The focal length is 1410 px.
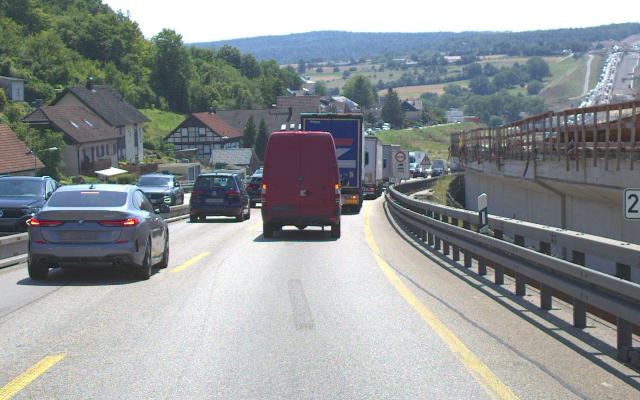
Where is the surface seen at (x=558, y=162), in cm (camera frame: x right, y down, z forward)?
(861, -135, 5116)

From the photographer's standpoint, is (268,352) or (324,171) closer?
(268,352)

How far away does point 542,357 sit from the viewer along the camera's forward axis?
40.0 ft

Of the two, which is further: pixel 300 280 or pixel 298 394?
pixel 300 280

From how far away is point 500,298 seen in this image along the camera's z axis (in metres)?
18.0

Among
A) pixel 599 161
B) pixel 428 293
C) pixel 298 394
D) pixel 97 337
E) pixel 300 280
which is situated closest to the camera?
pixel 298 394

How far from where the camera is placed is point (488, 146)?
252 feet

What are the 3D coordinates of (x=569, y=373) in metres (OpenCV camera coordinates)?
(1.98, 1.36, 11.23)

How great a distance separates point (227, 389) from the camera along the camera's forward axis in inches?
403

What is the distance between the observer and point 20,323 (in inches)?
579

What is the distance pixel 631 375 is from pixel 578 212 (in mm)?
43310

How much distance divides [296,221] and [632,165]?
1015 cm

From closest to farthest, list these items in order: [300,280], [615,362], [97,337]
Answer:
[615,362] → [97,337] → [300,280]

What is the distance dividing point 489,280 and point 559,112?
2939 centimetres

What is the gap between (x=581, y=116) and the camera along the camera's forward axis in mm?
45701

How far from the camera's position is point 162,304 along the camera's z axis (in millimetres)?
16974

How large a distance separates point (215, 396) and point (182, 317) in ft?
17.5

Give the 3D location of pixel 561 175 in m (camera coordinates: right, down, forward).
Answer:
(8.66, -0.87, 50.90)

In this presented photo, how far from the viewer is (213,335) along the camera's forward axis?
13708 millimetres

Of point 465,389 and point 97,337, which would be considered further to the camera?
point 97,337

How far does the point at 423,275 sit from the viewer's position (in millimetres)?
22147

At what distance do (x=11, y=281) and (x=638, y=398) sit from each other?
40.7 ft

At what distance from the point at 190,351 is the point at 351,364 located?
1610 mm
